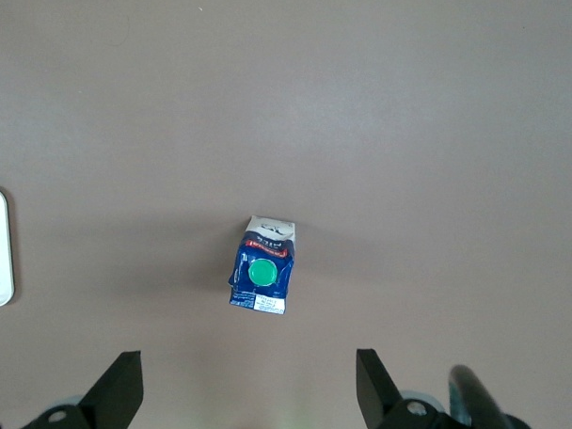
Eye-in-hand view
(1) How much lateral travel brings the tool tip in line with the milk at [263, 267]? Give it in millimetres. Roughly is fine.
Solution: 2 to the right
(2) From the tips of the fingers, how far forward along the approach axis is the milk at [263, 267]? Give it in millimetres. Roughly is fine. Digits only.
Solution: 272
